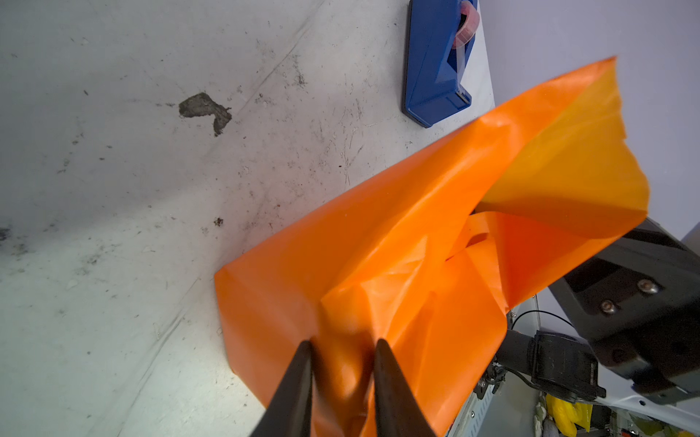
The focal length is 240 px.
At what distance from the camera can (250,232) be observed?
7.52 inches

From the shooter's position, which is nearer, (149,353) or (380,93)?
(149,353)

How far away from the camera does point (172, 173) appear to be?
6.29 inches

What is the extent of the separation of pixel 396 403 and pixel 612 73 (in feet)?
0.337

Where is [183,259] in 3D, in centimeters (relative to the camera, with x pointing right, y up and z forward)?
(-10.6, -2.7, 16.3)

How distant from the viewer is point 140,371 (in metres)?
0.148

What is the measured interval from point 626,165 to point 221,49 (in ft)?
0.756

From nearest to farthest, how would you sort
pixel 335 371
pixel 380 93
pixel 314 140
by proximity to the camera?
pixel 335 371 → pixel 314 140 → pixel 380 93

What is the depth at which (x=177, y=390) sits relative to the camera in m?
0.159

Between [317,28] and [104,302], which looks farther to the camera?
[317,28]

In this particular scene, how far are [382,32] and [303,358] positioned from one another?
13.26 inches

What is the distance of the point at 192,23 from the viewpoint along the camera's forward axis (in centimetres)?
16.8

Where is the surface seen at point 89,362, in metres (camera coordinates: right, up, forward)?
(-0.139, -0.075, 0.134)

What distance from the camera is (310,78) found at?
23.0cm

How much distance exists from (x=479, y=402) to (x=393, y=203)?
0.526m

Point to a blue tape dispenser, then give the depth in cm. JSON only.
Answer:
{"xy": [436, 64], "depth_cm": 28.8}

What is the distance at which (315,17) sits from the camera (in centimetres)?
23.4

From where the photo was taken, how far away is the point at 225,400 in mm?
177
